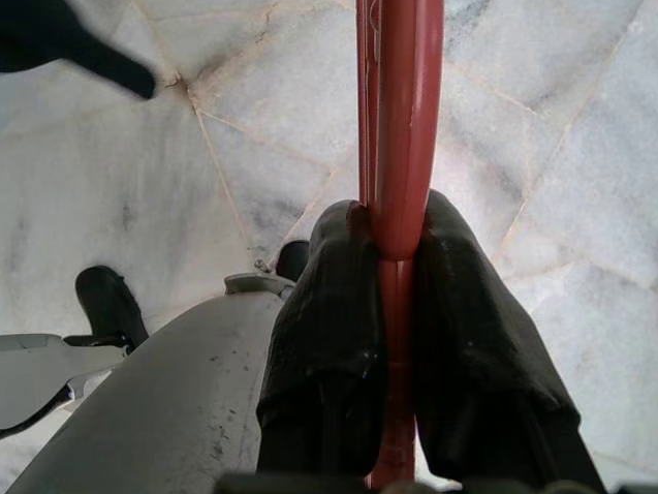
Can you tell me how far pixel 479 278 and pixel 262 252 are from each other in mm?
588

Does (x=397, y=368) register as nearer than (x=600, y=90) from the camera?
Yes

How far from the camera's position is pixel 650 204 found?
669mm

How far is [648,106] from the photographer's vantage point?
656 millimetres

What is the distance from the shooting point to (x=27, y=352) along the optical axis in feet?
1.27

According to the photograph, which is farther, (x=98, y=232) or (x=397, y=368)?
(x=98, y=232)

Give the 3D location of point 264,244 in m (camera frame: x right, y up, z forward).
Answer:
(-0.099, 0.005, 0.636)

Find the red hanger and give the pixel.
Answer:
(400, 113)

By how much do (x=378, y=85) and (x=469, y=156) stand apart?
633 mm

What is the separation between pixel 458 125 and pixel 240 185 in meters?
0.35

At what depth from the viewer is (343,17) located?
24.29 inches

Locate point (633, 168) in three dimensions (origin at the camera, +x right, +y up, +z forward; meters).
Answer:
(0.495, 0.127, 0.665)

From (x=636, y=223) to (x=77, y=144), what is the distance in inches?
35.19

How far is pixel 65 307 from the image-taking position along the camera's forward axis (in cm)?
64.0

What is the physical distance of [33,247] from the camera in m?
0.63

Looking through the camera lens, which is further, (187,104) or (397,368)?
(187,104)

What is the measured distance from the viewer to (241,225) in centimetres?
63.3

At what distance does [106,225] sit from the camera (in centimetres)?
63.0
